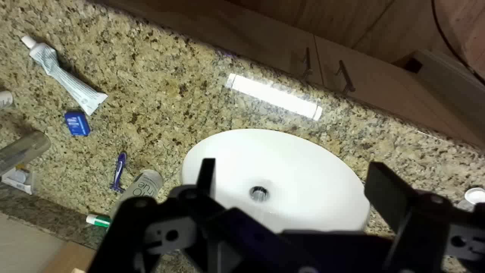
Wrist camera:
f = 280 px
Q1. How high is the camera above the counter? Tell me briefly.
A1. The camera is 46.4 centimeters above the counter.

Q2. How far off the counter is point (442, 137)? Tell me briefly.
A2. Measured up from the counter, point (442, 137) is at 0.0 centimeters.

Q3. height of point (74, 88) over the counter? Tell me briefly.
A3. Measured up from the counter, point (74, 88) is at 2.8 centimeters.

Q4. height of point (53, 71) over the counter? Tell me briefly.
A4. Point (53, 71) is 2.5 centimeters above the counter.

